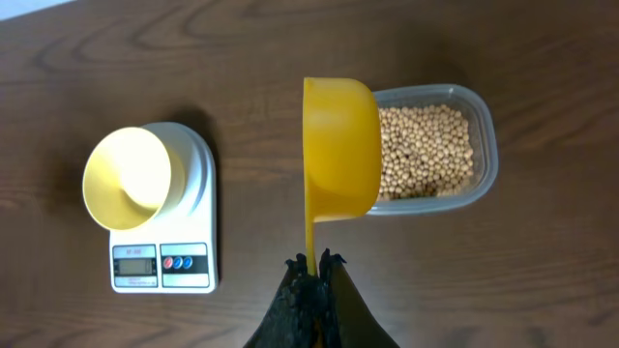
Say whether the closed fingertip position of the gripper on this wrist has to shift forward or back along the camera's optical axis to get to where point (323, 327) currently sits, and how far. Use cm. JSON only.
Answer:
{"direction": "back", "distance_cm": 3.1}

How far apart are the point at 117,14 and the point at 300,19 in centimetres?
31.0

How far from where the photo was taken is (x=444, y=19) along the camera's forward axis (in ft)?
1.253

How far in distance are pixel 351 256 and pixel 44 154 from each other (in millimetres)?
505

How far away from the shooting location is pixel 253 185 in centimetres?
40.3

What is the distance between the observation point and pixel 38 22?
54.1 cm

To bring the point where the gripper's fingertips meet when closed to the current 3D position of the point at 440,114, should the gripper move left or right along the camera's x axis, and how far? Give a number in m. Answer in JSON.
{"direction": "right", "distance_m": 0.137}

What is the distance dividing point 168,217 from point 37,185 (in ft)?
0.949

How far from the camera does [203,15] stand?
1.517ft

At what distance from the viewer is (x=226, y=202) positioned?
1.339ft

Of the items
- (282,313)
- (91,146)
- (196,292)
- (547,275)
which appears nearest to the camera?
(282,313)

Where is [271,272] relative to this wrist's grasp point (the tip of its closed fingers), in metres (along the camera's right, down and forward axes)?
(-0.043, 0.087, 0.287)

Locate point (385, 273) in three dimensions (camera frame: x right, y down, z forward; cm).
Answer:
(8.8, 11.3, 35.1)

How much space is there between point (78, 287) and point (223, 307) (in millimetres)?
228

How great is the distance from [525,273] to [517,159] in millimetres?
120

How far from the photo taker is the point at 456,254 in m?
0.338

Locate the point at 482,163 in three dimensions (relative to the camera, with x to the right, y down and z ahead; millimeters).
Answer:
(162, -8, 288)

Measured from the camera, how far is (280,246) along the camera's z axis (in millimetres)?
384

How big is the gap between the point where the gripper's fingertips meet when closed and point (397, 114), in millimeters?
263

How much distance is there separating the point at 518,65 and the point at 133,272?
1.747 ft

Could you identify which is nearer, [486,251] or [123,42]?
[486,251]

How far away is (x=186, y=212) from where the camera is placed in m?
0.382

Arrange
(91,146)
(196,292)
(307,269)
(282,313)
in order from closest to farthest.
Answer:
(282,313), (307,269), (196,292), (91,146)

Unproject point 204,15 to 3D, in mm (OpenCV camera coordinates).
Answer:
(-151, -232, 462)

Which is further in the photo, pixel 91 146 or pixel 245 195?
pixel 91 146

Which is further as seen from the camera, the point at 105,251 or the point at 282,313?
the point at 105,251

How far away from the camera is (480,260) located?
0.331 m
